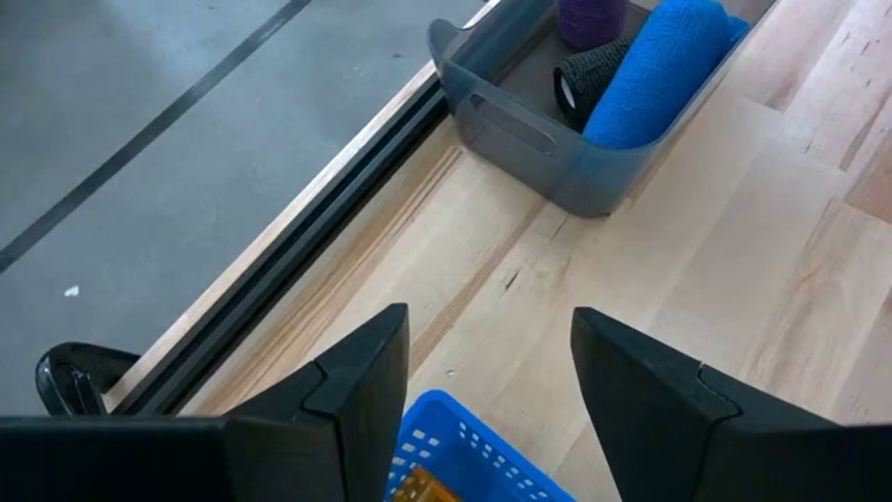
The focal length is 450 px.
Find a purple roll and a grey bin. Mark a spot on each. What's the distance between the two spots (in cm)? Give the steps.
Purple roll: pixel (583, 32), depth ≈ 31.3 cm
Grey bin: pixel (506, 50), depth ≈ 32.7 cm
Difference in the image plane ≈ 5.2 cm
Depth difference = 32.7 - 31.3 = 1.4 cm
Straight-line distance = √(difference in the image plane² + depth difference²) = √(5.2² + 1.4²) = 5.4 cm
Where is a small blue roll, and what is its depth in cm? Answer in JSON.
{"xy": [689, 35], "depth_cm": 23.4}
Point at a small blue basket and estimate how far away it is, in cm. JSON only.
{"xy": [448, 444], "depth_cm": 22.1}
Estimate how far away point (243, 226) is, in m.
1.33
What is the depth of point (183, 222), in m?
1.36
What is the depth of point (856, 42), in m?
0.31
